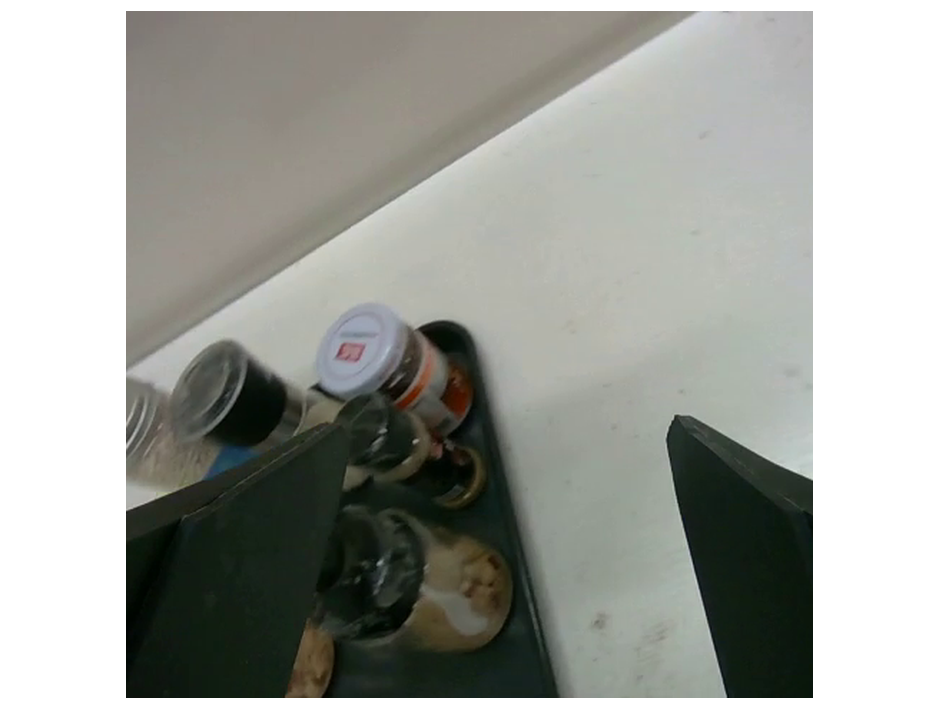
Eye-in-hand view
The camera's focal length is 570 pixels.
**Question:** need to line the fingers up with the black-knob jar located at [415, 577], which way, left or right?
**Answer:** Left

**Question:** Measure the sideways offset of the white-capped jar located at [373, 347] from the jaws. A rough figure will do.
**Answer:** Left by 84 millimeters

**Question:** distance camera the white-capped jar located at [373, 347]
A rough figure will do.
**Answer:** 332 millimeters

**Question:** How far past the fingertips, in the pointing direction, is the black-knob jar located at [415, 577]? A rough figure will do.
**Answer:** 5 millimeters

